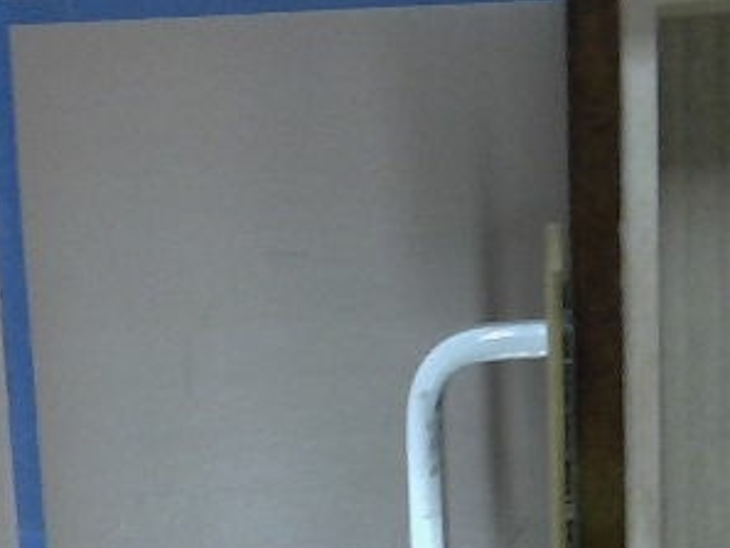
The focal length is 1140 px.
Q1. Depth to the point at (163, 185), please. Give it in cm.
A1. 38.2 cm

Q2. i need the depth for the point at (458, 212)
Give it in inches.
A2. 14.8 in

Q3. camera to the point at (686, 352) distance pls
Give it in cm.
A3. 35.4 cm

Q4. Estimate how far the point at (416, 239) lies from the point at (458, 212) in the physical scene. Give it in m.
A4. 0.016 m

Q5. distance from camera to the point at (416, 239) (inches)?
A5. 14.9 in

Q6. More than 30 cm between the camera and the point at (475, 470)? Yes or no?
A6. yes

